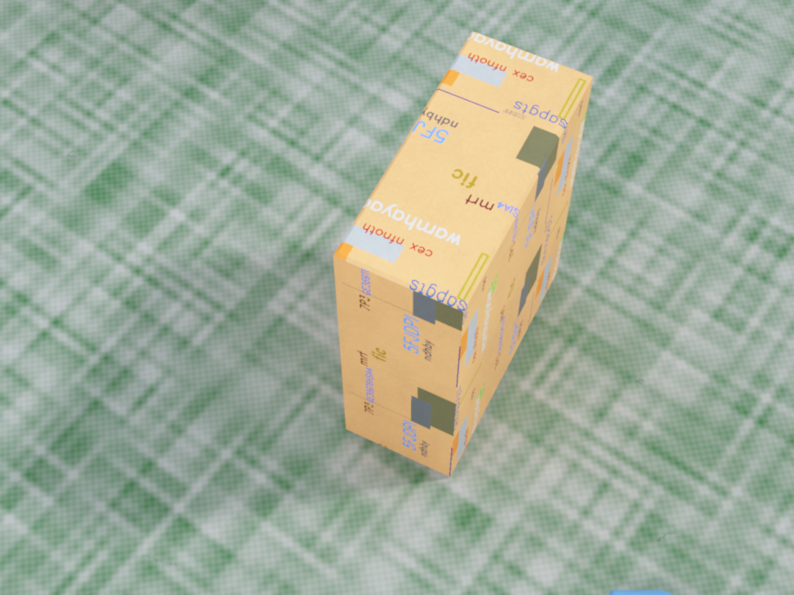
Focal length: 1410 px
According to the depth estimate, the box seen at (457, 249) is 302mm from the camera.
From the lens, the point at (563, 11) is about 453mm away.
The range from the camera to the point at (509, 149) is 315mm.
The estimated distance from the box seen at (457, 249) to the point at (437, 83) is 147mm.
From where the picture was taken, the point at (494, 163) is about 313mm away.
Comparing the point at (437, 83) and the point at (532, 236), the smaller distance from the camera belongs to the point at (532, 236).
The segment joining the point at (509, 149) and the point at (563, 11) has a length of 152mm.
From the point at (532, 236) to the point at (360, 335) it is 48mm.
